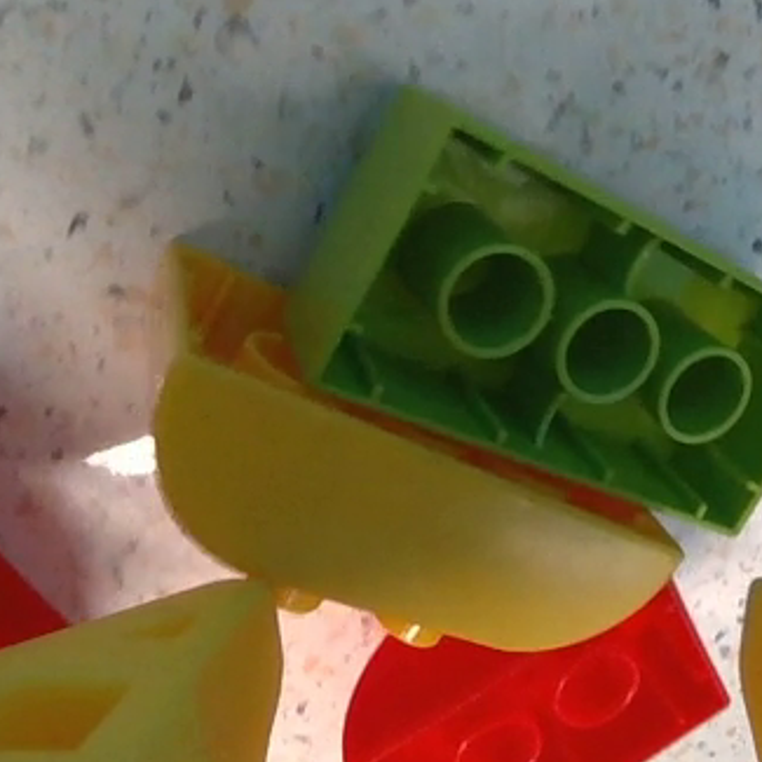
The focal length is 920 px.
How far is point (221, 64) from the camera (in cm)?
10.1
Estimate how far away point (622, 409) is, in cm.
11.6
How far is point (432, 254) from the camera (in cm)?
9.7
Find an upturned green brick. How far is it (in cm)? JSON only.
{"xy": [575, 308], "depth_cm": 10.4}
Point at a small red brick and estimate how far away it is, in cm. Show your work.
Pixel: (528, 723)
Opposite edges: (344, 757), (725, 688)
Apparent span = √((725 - 344)² + (757 - 688)²) = 387 px
True span ≈ 5.4 cm
Distance from the camera = focal length × true span / apparent span = 920 × 5.4 / 387 = 12.8 cm
